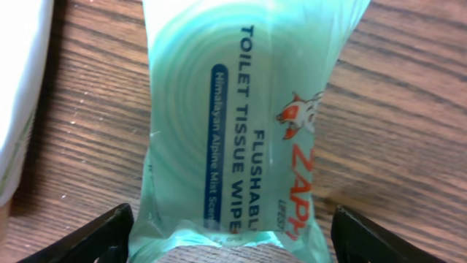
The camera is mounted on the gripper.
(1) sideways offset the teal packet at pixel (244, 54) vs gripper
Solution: 0.4 cm right
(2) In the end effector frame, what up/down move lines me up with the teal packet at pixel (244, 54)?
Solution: 6.3 cm up
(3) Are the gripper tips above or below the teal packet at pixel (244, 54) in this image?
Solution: below
